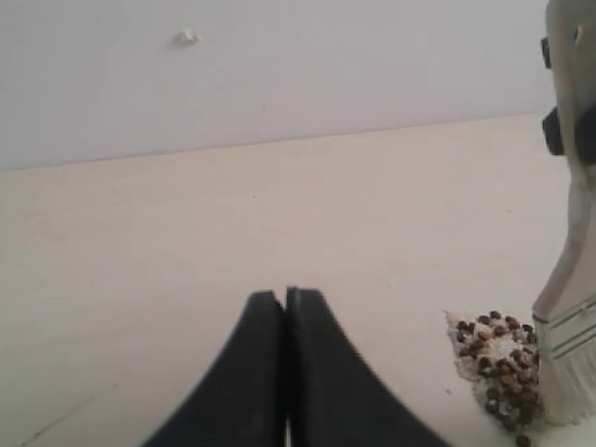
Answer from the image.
Would the spot at pixel 235,365 be farther from the viewpoint than the spot at pixel 357,320? (yes/no)
no

If you measured from the camera, would the spot at pixel 580,135 or the spot at pixel 140,109 be closer?
the spot at pixel 580,135

Roughly how far is the spot at pixel 357,320 from the spot at pixel 179,20 in the actual scene?
0.345 meters

I'd like the distance from the camera to the spot at pixel 531,325.
0.467 meters

How far does the camera sit from the spot at pixel 28,219?
0.564 meters

How far is the spot at pixel 179,20 from where the picture was taken?
0.621 meters

